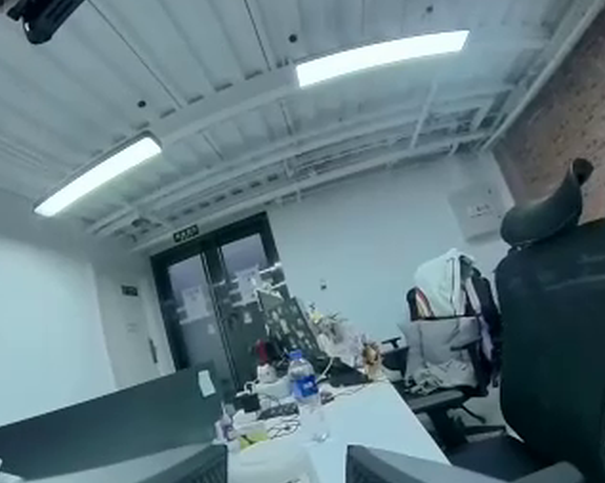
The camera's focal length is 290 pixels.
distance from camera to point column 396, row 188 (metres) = 3.60
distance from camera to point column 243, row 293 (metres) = 3.72
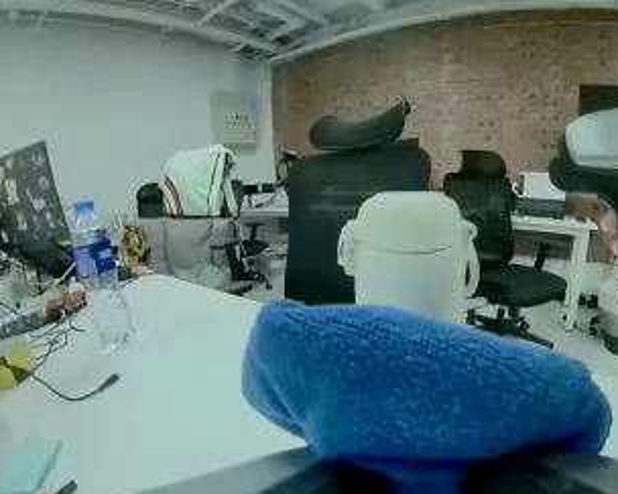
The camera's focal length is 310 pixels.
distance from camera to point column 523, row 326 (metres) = 1.60
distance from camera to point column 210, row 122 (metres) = 3.43
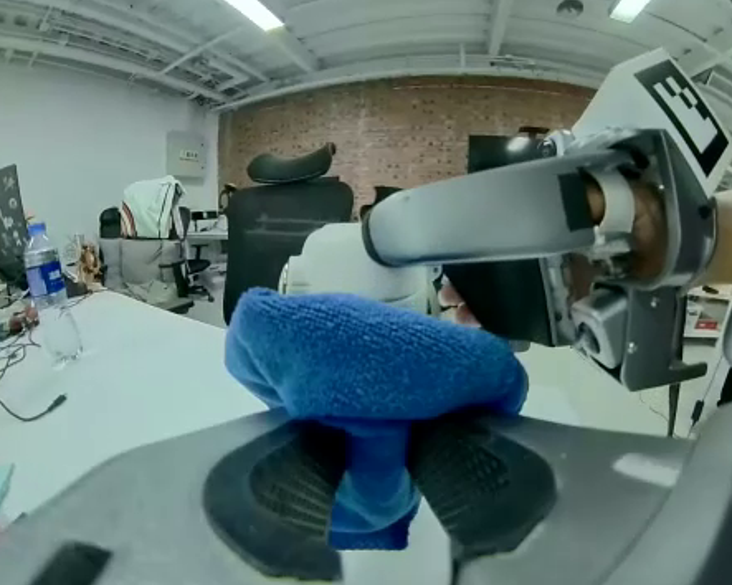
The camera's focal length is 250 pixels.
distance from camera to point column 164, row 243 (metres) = 1.28
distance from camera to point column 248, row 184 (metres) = 3.00
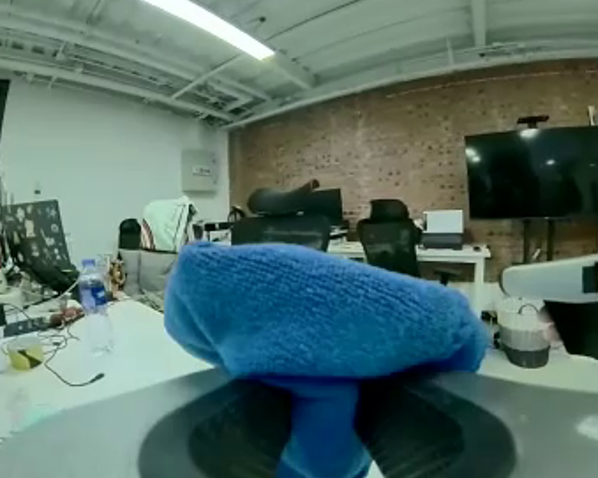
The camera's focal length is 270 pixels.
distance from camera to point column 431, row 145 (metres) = 2.44
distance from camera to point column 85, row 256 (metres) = 2.59
